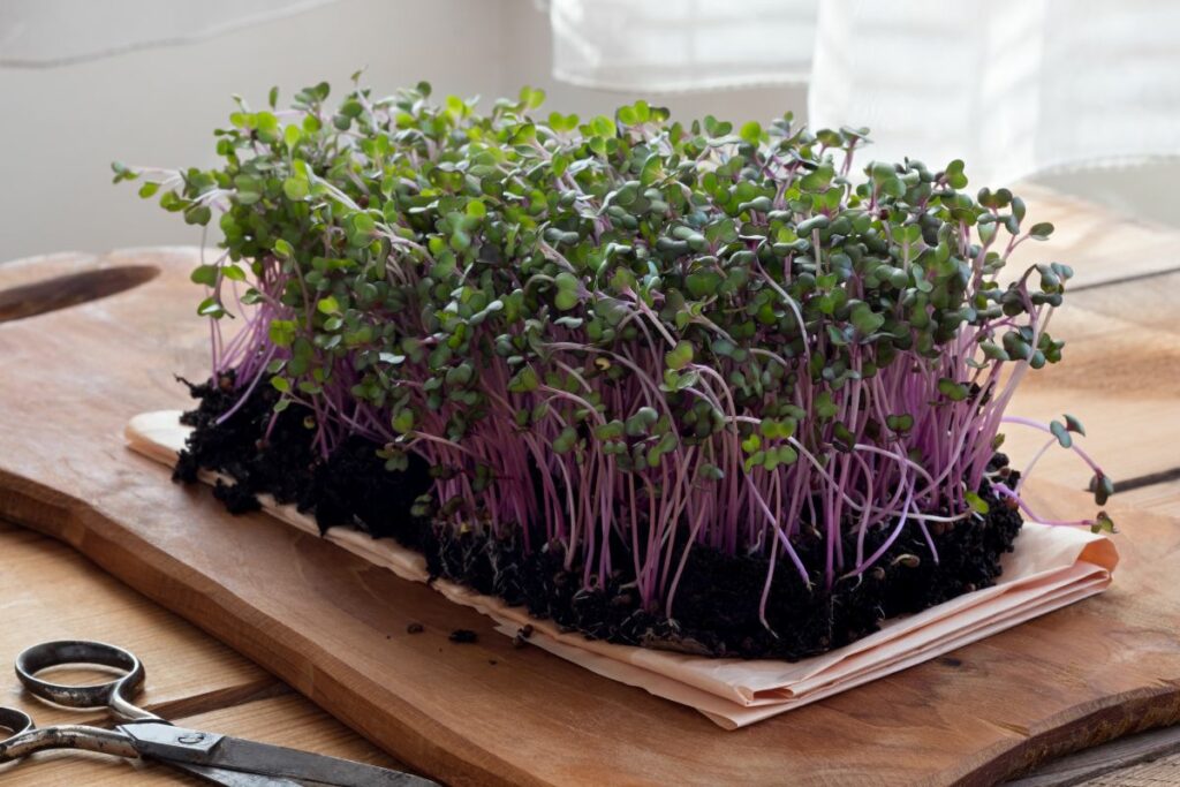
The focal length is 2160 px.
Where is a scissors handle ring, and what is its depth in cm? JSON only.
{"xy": [84, 693], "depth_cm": 49.6}
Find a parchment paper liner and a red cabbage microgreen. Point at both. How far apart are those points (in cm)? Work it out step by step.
Parchment paper liner: at (749, 680), depth ~ 48.0 cm
Red cabbage microgreen: at (633, 325), depth ~ 49.4 cm
Difference in the image plane ~ 8.3 cm
Depth difference = 49.4 - 48.0 = 1.4 cm
Total distance = sqrt(difference in the image plane**2 + depth difference**2) = sqrt(8.3**2 + 1.4**2) = 8.4 cm
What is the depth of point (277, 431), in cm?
60.9
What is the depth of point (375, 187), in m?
0.581
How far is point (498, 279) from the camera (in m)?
0.518
